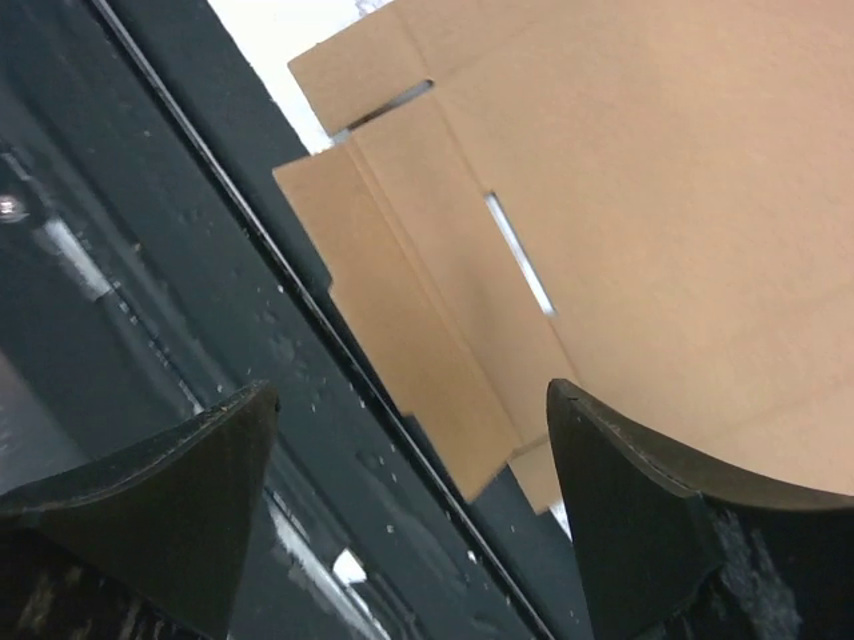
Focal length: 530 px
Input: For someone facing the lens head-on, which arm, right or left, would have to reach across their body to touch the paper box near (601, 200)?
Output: Right.
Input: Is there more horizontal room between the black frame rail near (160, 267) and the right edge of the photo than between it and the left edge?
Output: Yes.
